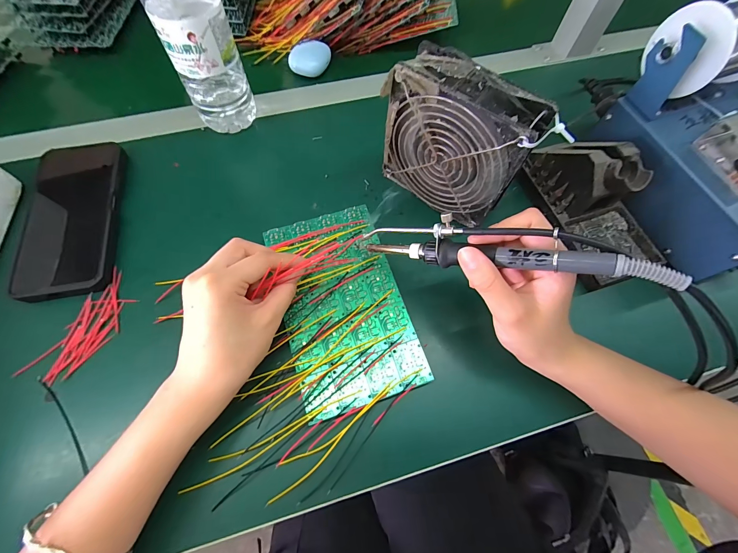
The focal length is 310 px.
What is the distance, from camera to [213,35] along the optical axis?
0.906 ft

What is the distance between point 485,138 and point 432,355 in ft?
0.692

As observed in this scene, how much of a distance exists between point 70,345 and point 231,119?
273mm

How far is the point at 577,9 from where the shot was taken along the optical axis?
39.2 centimetres

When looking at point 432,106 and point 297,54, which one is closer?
point 432,106

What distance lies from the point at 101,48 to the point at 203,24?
0.279 metres

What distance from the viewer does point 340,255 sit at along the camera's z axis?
11.37 inches

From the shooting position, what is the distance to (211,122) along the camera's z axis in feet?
1.163

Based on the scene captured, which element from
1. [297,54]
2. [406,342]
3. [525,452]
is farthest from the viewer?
[525,452]

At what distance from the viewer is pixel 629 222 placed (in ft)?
1.019

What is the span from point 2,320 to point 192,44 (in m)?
0.303

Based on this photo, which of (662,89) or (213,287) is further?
(662,89)

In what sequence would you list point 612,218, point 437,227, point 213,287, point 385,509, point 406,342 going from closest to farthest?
1. point 213,287
2. point 437,227
3. point 406,342
4. point 612,218
5. point 385,509

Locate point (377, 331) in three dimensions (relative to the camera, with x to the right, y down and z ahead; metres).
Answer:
(0.007, 0.046, 0.263)

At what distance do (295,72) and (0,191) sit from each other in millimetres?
335

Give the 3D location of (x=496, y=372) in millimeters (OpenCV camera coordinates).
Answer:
(124, 93, 302)

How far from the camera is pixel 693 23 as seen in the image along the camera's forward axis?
0.791 feet

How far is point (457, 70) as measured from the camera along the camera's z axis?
0.234 meters

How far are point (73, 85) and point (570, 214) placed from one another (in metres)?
0.690

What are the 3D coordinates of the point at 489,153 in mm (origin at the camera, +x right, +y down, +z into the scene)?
(91, -94, 237)

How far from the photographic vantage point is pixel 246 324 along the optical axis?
0.702 feet

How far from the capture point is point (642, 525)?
2.760ft

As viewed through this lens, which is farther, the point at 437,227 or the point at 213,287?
the point at 437,227
